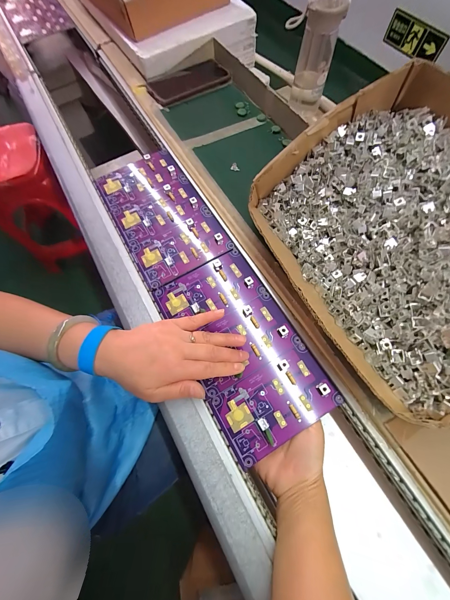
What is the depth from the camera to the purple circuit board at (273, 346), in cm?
32.2
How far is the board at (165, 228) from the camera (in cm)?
40.9
